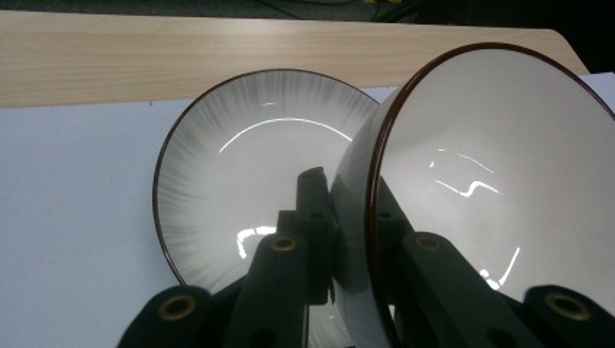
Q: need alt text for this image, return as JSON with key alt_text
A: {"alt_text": "Robot gripper holding a white bowl with a brown rim beside a matching dish on a white surface"}
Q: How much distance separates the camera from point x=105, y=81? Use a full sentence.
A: From the lens, point x=105, y=81 is about 9.2in away.
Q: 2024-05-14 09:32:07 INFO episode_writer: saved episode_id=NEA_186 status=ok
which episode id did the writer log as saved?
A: The saved episode id is NEA_186.
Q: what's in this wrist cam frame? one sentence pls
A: A dark gripper holds a white bowl with a brown rim by its edge, with a matching brown-rimmed dish on the white surface behind it.
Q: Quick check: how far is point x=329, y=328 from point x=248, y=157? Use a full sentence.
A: Going straight from point x=329, y=328 to point x=248, y=157 covers 4.6in.
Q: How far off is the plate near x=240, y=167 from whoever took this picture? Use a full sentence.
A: The depth of the plate near x=240, y=167 is 8.2in.
